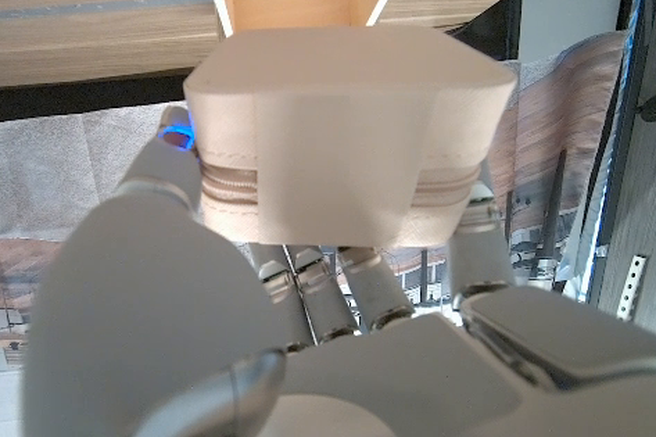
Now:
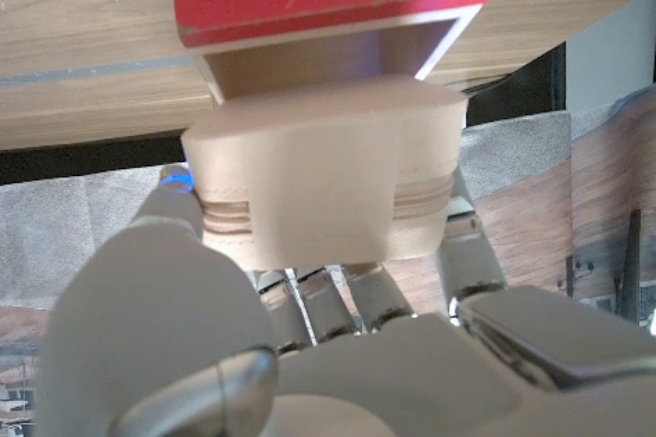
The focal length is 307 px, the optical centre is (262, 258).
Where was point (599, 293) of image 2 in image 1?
[532, 224]
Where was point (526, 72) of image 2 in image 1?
[482, 21]
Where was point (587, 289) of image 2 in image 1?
[523, 221]
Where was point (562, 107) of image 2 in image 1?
[514, 56]
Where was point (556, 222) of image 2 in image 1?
[501, 161]
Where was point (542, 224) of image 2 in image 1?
[491, 163]
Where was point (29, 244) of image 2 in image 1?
[32, 180]
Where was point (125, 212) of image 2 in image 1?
[122, 150]
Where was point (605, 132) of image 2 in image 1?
[549, 81]
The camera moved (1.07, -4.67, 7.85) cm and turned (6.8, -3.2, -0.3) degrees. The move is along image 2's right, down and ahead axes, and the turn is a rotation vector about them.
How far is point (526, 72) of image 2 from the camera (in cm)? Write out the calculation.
In image 1: (482, 21)
Lens distortion: small, but non-square pixels can throw off triangulation
Depth ≈ 53.0 cm
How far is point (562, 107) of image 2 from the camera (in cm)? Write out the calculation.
In image 1: (514, 56)
Lens distortion: small, but non-square pixels can throw off triangulation
Depth ≈ 53.3 cm
